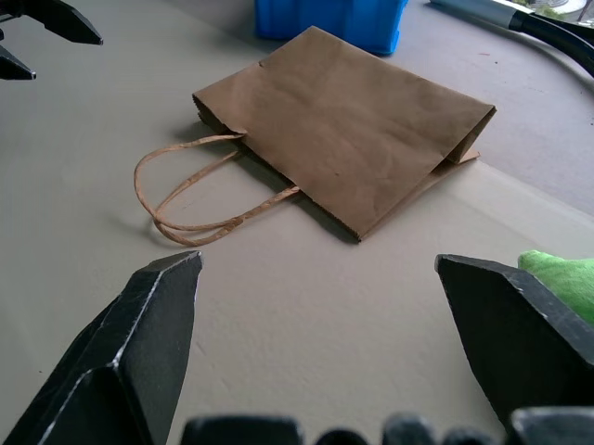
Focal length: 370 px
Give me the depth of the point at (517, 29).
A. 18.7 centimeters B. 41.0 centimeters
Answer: B
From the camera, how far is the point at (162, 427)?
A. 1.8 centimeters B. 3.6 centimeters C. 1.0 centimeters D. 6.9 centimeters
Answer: D
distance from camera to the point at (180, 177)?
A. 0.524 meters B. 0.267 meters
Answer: B
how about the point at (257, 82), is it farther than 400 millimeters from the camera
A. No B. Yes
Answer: A
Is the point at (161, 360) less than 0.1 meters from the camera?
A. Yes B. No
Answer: A
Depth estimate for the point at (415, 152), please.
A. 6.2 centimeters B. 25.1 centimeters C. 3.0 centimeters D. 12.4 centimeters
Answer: B
